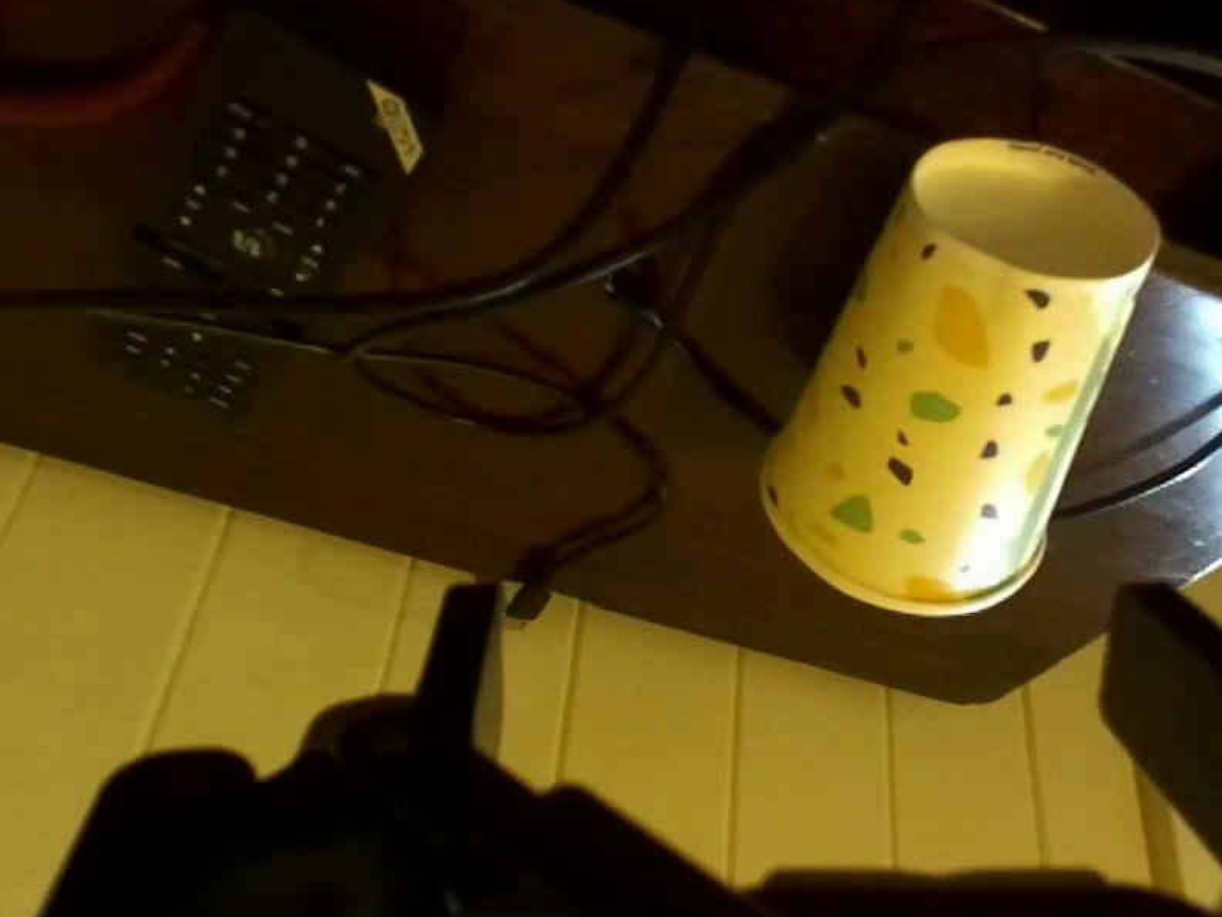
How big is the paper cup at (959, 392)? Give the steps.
True span ~ 12.9 cm
Opposite edges: (858, 596), (1077, 157)
Span in the image = sqrt((1077 - 858)**2 + (596 - 157)**2) = 491 px
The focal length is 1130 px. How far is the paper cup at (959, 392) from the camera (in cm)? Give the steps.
Distance from the camera = focal length * true span / span in the image = 1130 * 12.9 / 491 = 29.7 cm
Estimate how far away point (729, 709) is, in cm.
51.8
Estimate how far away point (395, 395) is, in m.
0.396
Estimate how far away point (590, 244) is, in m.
0.335
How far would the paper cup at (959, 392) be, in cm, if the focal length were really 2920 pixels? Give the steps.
Distance from the camera = focal length * true span / span in the image = 2920 * 12.9 / 491 = 76.7 cm
